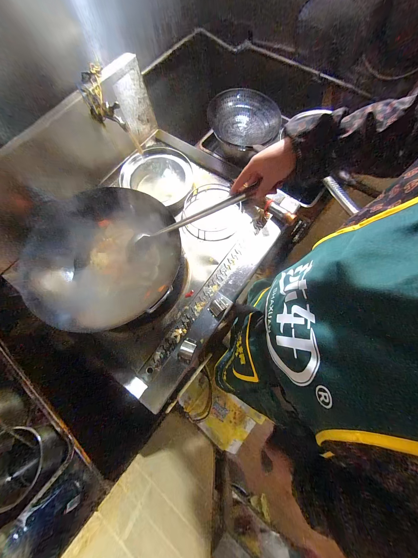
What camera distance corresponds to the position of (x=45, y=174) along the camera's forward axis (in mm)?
768

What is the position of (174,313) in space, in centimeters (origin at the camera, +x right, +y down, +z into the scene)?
(-12.4, 12.4, 72.8)

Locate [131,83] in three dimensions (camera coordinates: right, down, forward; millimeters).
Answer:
(-304, -763, 786)

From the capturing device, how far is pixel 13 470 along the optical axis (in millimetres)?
467

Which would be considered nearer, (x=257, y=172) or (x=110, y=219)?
(x=257, y=172)

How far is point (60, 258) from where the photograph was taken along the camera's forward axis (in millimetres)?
645

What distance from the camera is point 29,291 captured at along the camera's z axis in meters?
0.574

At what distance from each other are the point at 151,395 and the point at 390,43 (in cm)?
150.8

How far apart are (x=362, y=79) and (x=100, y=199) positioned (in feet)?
3.907

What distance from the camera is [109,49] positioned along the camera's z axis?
0.978m

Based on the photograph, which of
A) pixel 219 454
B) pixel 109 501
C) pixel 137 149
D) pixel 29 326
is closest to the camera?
pixel 109 501

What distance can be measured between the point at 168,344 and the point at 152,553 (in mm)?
460

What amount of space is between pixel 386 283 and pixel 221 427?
52.30 inches

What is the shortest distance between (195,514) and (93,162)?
1374 mm

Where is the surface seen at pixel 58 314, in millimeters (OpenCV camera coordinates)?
(-447, 105, 598)

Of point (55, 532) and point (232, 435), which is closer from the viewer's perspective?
point (55, 532)

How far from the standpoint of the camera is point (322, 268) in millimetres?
239

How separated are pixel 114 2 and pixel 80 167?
0.682 m

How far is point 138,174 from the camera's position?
2.972 feet

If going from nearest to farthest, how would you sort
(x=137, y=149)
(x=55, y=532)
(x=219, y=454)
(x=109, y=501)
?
(x=55, y=532) → (x=109, y=501) → (x=137, y=149) → (x=219, y=454)

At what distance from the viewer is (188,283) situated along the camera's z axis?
0.767 meters

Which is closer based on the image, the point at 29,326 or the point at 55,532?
the point at 55,532

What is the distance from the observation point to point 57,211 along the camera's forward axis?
2.046 feet
